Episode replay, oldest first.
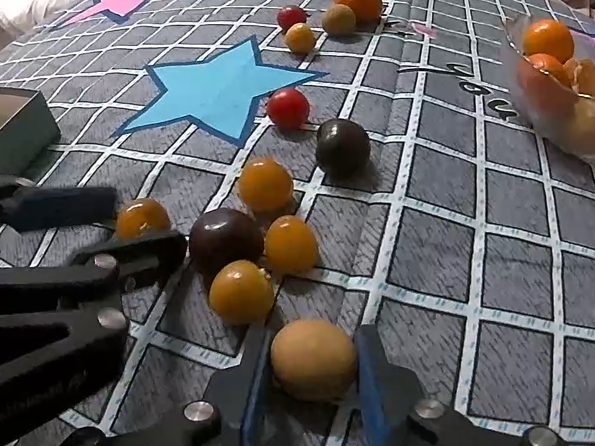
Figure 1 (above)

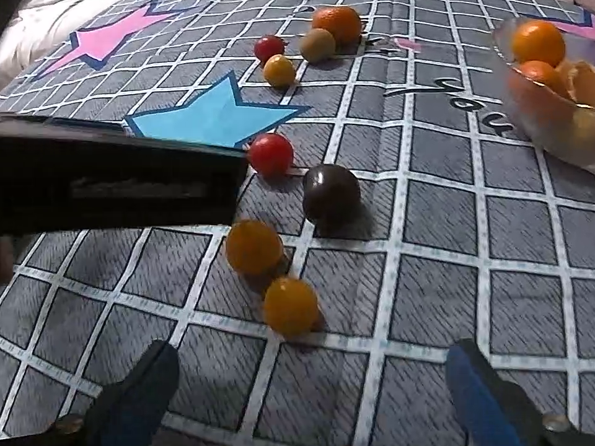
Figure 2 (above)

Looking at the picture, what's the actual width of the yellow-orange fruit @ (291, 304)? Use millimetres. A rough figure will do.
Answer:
about 19 mm
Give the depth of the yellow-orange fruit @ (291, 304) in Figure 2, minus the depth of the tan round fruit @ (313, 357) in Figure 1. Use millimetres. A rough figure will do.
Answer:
24 mm
